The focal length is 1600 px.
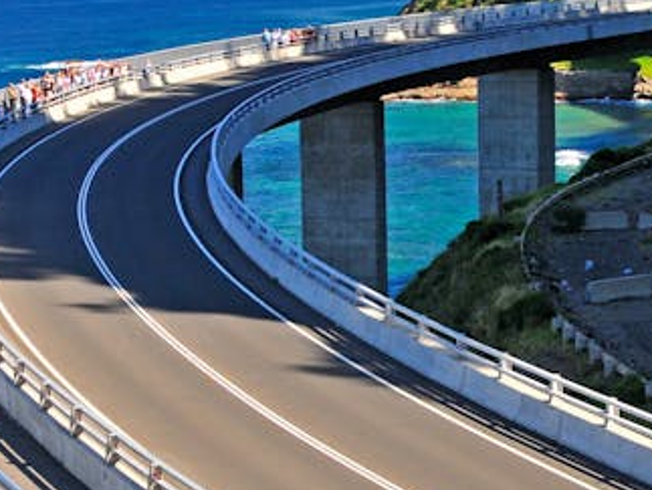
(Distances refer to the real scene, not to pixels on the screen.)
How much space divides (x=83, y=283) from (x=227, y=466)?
41.9ft

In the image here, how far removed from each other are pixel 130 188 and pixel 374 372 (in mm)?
18447

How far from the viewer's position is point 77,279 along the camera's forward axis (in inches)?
1448

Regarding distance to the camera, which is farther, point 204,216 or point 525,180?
point 525,180

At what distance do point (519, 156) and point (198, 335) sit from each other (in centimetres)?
4600

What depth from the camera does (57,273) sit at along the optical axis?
1469 inches

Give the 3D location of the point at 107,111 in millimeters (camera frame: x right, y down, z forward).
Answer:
(-8004, -4885, 59771)

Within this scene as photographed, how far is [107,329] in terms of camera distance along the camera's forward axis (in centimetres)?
3260

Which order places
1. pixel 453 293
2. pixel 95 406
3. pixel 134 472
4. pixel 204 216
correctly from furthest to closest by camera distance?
pixel 453 293 → pixel 204 216 → pixel 95 406 → pixel 134 472

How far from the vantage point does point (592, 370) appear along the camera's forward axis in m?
39.8

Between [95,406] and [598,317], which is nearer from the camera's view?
[95,406]

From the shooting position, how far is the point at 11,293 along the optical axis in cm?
3532

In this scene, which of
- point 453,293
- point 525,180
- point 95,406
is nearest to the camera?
point 95,406

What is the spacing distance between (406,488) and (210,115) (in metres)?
34.5

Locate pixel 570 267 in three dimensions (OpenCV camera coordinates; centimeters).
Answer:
(786, 71, 5131)

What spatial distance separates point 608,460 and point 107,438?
765 centimetres

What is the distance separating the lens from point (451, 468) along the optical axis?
24.4m

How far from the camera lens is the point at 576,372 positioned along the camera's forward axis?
4017cm

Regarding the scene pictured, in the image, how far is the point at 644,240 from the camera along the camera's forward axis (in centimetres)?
5350

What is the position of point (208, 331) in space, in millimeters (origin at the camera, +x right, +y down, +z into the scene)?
(-2361, 1758, 32505)

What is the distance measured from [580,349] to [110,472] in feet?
67.6

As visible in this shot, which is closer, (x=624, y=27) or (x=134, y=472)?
(x=134, y=472)

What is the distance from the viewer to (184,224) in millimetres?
42228
